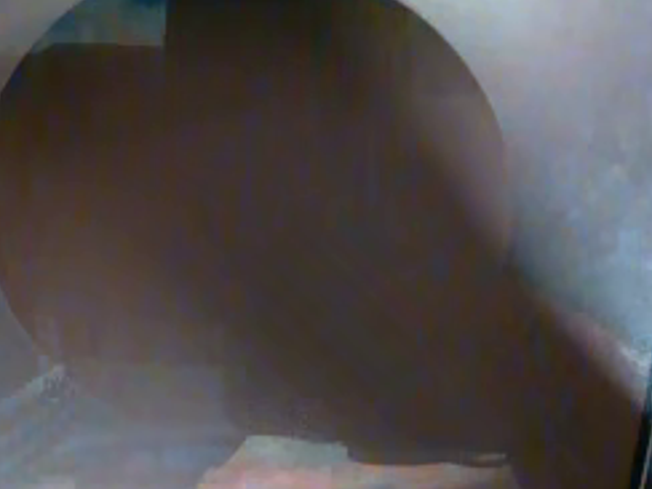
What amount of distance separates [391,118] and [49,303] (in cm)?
3.5

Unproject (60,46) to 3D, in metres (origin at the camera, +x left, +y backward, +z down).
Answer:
(0.022, -0.069, -0.016)

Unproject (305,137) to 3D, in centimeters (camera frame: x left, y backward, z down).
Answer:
(0.2, -7.3, -0.9)

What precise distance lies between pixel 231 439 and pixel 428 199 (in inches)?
1.22

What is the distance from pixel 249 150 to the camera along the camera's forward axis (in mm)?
73

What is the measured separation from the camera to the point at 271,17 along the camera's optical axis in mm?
69

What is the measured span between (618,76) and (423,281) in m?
0.024

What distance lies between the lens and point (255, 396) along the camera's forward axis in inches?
3.30

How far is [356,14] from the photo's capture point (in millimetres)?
69

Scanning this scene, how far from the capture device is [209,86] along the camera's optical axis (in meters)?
0.071

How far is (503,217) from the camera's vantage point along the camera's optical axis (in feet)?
0.251

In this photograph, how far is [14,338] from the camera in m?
0.080

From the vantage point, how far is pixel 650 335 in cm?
8.3

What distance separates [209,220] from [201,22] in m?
0.017

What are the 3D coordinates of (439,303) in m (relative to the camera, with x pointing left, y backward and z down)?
(-0.010, -0.080, 0.005)

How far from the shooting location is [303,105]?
7.2 cm

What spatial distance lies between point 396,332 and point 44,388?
3.4 cm
